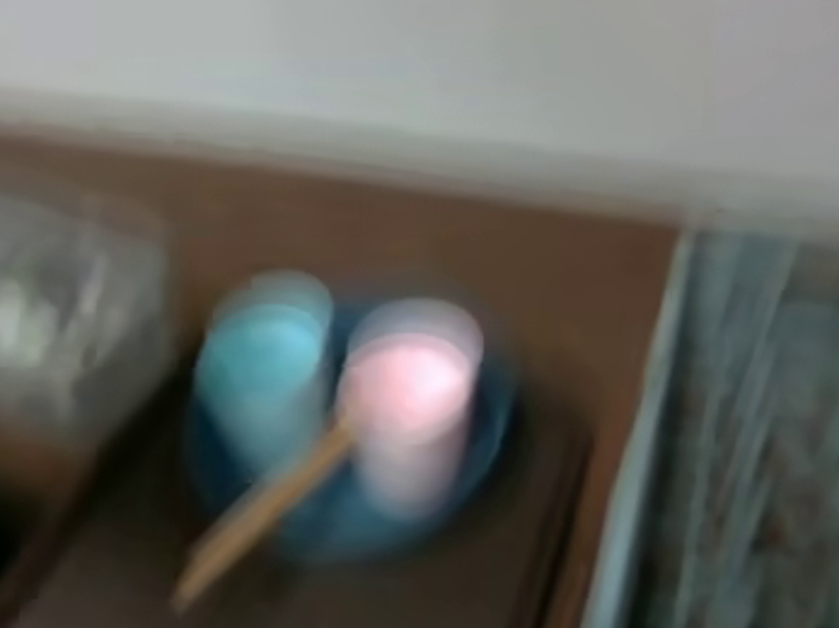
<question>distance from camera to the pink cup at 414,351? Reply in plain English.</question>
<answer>The z-distance from the camera to the pink cup at 414,351 is 47.3 centimetres.</answer>
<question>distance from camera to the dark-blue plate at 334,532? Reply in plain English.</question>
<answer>The z-distance from the camera to the dark-blue plate at 334,532 is 47.6 centimetres.</answer>
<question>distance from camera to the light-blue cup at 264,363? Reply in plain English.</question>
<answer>The z-distance from the camera to the light-blue cup at 264,363 is 50.2 centimetres.</answer>
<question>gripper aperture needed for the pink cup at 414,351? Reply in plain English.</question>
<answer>The pink cup at 414,351 measures 7.1 centimetres across.</answer>
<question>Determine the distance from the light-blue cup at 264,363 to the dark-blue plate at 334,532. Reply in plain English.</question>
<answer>distance from the light-blue cup at 264,363 to the dark-blue plate at 334,532 is roughly 11.7 centimetres</answer>
